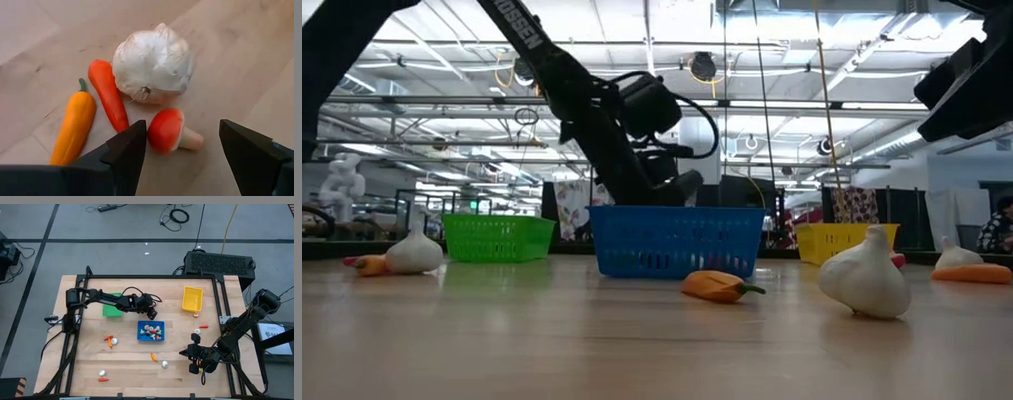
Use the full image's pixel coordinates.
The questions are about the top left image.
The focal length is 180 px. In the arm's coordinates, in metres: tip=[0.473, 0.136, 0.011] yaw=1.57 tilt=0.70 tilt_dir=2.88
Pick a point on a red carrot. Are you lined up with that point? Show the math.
Red carrot: pixel (107, 94)
Spot straight below the gripper: (182, 130)
Error right in the image ≈ -0.046 m
Error up in the image ≈ 0.019 m
Image right, in the arm's axes = (cos(yaw), sin(yaw)) = (cos(1.57), sin(1.57)) = (0.001, 1.000)
Image up, in the arm's axes = (-sin(yaw), cos(yaw)) = (-1.000, 0.001)
Move = error right · image right + error up · image up = -0.046 · (0.001, 1.000) + 0.019 · (-1.000, 0.001) = (-0.019, -0.046) m
Goal = tip + move = (0.473, 0.136) + (-0.019, -0.046) = (0.454, 0.090) m
Length of the move = √((-0.019)² + (-0.046)²) = 0.050 m
Lined up (within 0.02 m)? 0.050 ≥ 0.02, so no
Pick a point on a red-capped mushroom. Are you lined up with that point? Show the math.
Red-capped mushroom: pixel (173, 130)
Spot straight below the gripper: (182, 130)
Error right in the image ≈ -0.009 m
Error up in the image ≈ -0.002 m
Image right, in the arm's axes = (cos(yaw), sin(yaw)) = (cos(1.57), sin(1.57)) = (0.001, 1.000)
Image up, in the arm's axes = (-sin(yaw), cos(yaw)) = (-1.000, 0.001)
Move = error right · image right + error up · image up = -0.009 · (0.001, 1.000) + (-0.002) · (-1.000, 0.001) = (0.002, -0.009) m
Goal = tip + move = (0.473, 0.136) + (0.002, -0.009) = (0.475, 0.127) m
Length of the move = √(0.002² + (-0.009)²) = 0.009 m
Lined up (within 0.02 m)? 0.009 < 0.02, so yes
